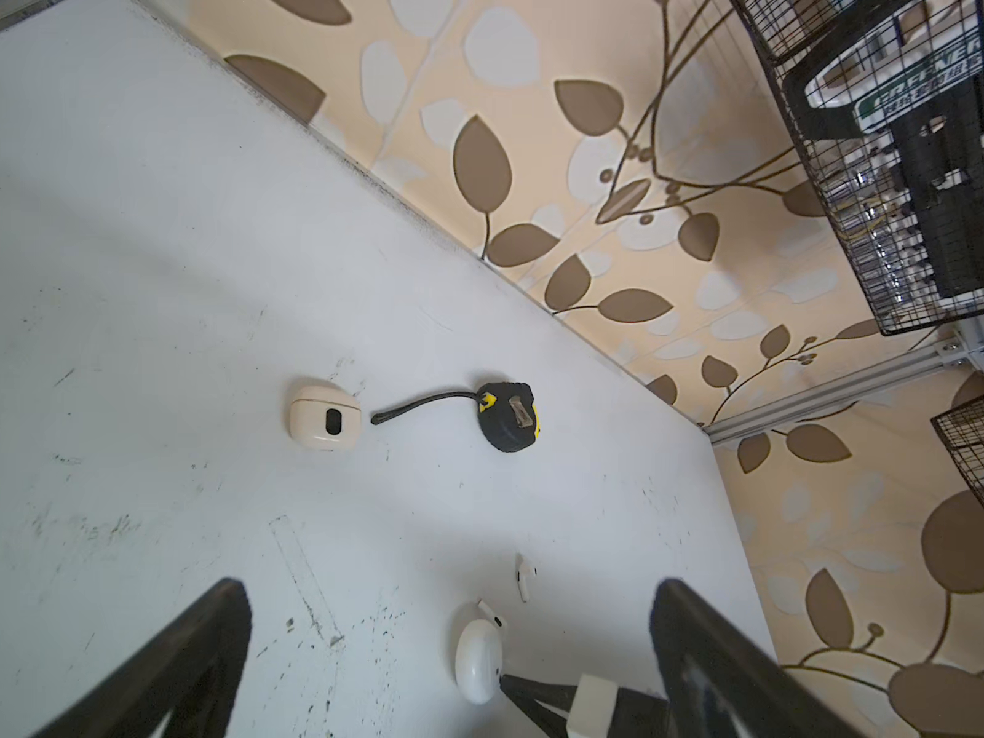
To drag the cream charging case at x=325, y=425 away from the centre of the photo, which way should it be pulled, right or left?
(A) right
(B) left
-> B
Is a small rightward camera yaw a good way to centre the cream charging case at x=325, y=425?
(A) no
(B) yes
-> A
